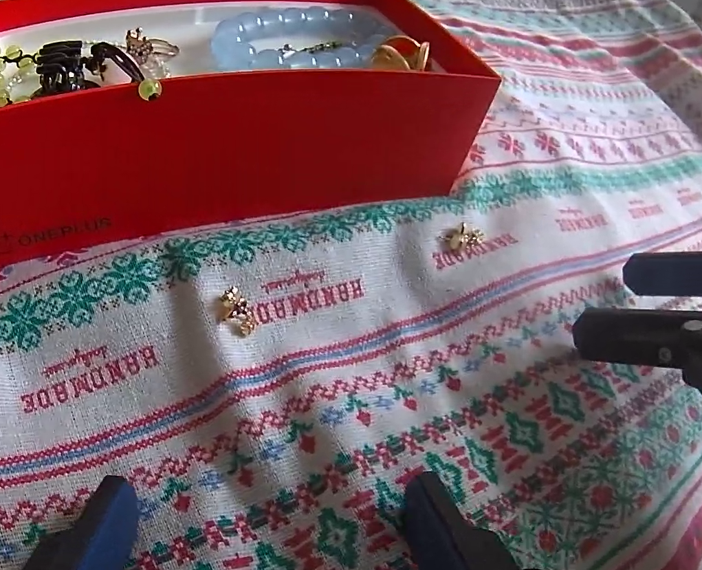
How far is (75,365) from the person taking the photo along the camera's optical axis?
0.404 ft

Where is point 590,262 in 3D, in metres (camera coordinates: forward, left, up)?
(0.207, -0.107, 0.012)

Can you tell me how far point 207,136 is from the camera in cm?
13.5

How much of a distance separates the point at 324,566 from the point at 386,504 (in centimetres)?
2.3

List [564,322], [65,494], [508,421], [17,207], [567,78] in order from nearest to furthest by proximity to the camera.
[65,494], [17,207], [508,421], [564,322], [567,78]

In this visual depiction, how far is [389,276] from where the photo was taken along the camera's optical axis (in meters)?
0.170

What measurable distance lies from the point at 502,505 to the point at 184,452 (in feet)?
0.296

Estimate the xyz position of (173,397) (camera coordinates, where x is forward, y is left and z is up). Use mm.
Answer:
(126, 47, -30)

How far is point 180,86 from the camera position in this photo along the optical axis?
4.68 inches

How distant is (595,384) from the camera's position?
6.37 inches

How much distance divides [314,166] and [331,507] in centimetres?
10.5

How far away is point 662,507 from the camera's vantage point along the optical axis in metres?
0.131

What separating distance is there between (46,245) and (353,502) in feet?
0.393

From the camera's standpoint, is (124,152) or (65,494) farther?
(124,152)

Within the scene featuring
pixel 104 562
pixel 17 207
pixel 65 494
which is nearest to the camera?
pixel 104 562

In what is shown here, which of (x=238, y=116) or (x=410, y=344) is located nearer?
(x=238, y=116)

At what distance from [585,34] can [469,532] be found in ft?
1.599

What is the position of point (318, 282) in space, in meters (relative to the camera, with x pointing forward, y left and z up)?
(0.159, 0.010, 0.001)

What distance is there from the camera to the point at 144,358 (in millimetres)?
130

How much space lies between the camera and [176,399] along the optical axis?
126 mm

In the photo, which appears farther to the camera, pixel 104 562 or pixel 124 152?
pixel 124 152

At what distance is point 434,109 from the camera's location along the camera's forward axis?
0.534 feet

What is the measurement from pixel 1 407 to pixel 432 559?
11.5 centimetres
